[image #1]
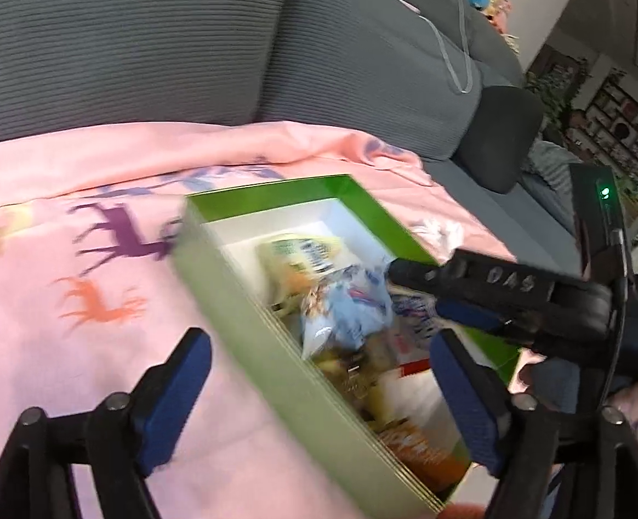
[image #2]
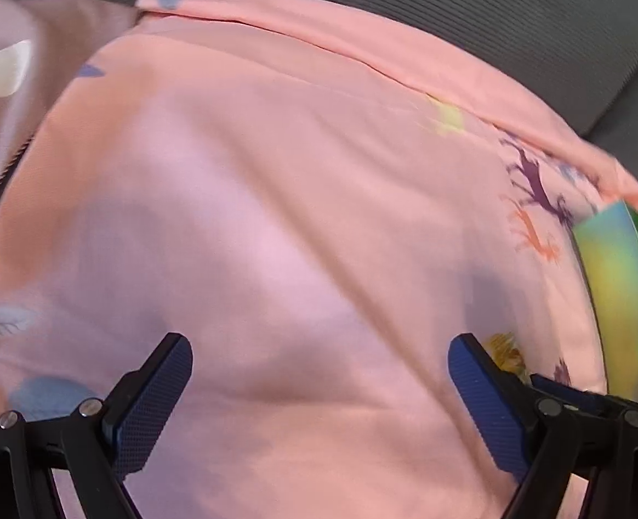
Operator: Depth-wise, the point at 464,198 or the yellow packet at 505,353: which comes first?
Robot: The yellow packet at 505,353.
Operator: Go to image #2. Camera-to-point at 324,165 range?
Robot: 0.208 m.
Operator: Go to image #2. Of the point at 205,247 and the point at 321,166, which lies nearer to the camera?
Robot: The point at 205,247.
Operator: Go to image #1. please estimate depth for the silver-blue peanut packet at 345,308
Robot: 0.228 m.
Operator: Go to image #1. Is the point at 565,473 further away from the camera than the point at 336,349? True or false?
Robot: False.
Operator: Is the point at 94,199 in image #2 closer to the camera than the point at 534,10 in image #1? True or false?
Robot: True.
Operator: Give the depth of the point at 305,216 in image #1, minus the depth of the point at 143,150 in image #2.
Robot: 0.205 m.
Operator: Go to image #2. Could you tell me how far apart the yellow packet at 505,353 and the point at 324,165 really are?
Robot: 0.170 m.
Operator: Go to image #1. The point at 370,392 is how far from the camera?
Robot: 0.244 m.
